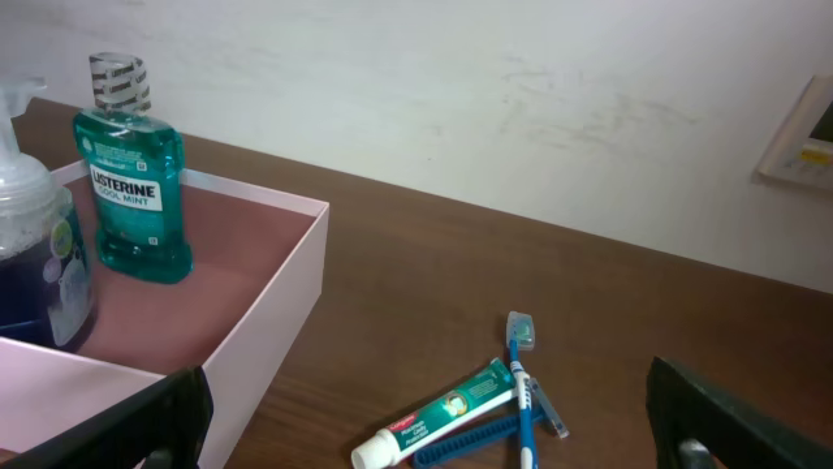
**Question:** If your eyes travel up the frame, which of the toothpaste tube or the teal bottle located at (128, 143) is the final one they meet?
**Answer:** the teal bottle

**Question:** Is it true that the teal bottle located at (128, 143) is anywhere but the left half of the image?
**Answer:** no

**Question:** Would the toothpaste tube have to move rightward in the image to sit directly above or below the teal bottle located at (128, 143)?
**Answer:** no

